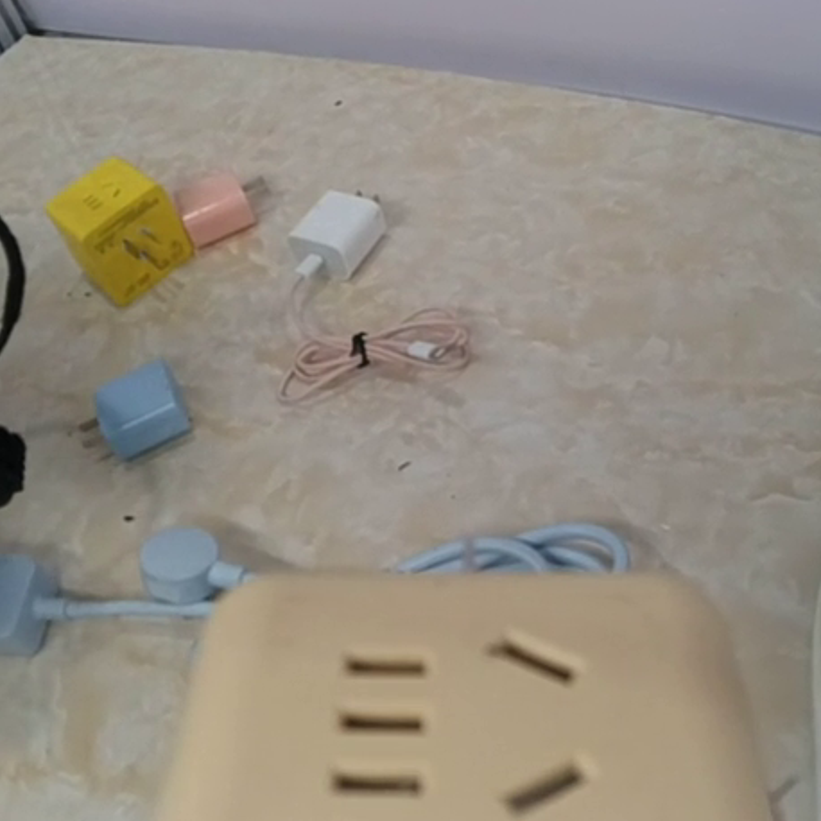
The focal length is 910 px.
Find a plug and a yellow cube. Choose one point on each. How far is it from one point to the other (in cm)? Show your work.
Plug: pixel (337, 233), depth ≈ 51.0 cm
Yellow cube: pixel (119, 223), depth ≈ 51.3 cm
Offset in the image plane ≈ 13.1 cm
Depth offset = 51.3 − 51.0 = 0.3 cm
Total distance = √(offset in the image plane² + depth offset²) = √(13.1² + 0.3²) = 13.1 cm
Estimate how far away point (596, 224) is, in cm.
51.8
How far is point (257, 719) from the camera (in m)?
0.080
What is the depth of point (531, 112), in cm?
59.4
